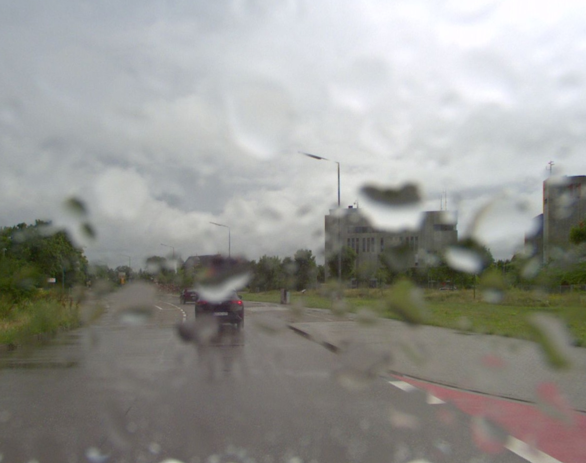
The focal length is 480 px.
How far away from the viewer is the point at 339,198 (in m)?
28.3

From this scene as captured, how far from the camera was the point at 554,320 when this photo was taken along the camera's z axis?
1950cm

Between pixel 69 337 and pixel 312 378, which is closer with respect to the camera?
pixel 312 378

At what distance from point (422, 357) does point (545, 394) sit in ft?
10.5

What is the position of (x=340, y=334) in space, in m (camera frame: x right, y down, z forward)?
(1.32, 3.02, 14.30)

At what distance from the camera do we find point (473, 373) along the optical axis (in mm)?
8184

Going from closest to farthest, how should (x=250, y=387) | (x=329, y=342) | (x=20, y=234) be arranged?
(x=250, y=387) < (x=329, y=342) < (x=20, y=234)

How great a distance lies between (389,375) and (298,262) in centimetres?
6507

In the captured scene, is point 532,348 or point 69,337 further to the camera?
point 69,337

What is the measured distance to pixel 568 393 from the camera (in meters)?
6.65

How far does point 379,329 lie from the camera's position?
15.2 meters

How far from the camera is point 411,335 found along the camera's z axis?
43.4 ft

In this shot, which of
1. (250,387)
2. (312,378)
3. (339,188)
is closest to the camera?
(250,387)

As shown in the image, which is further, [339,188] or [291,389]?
[339,188]

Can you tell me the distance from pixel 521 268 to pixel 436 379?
80335 mm

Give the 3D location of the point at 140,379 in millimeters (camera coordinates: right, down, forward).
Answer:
(-2554, 2419, 7599)

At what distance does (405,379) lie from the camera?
7.78 metres

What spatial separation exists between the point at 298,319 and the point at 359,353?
32.9 ft

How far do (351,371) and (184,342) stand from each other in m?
8.89

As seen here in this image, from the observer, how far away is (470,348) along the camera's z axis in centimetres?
1098

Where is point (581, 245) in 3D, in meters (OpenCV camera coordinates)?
(16.10, 0.95, 29.65)

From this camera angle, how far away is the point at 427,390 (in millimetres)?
6995

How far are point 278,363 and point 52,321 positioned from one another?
1059 centimetres
